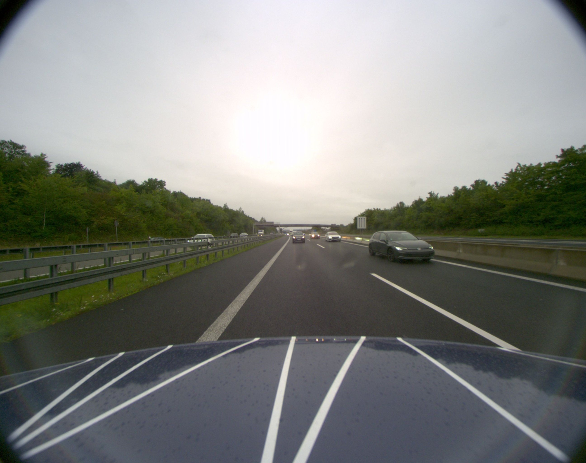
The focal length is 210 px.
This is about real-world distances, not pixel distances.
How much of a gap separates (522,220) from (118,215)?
227 ft

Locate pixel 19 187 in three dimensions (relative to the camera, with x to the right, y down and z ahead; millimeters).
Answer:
(-42077, -6991, 31476)

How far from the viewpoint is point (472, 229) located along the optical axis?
1558 inches

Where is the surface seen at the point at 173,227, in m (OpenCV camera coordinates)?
(-29.43, -1.40, 50.21)

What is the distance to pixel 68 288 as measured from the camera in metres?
4.50

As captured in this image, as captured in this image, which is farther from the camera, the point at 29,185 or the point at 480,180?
the point at 480,180

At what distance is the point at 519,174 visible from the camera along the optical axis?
3445 cm

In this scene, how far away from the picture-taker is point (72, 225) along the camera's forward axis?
32.8 meters

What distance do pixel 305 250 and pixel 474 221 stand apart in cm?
3875

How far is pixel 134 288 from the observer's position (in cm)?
614

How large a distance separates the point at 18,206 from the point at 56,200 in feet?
16.5

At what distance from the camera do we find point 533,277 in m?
6.44

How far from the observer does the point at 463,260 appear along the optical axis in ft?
30.0

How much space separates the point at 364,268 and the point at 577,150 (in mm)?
41204

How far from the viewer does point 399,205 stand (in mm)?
68297

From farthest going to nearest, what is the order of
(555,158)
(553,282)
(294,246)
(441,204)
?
1. (441,204)
2. (555,158)
3. (294,246)
4. (553,282)

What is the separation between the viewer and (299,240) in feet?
97.5

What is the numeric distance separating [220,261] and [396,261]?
9.99 metres

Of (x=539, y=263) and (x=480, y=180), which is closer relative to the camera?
(x=539, y=263)

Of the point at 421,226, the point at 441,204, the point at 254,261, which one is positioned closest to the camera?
the point at 254,261

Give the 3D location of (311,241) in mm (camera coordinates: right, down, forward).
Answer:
(2800, 1234, 32492)

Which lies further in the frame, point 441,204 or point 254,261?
point 441,204

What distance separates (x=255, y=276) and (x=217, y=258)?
7.28 metres
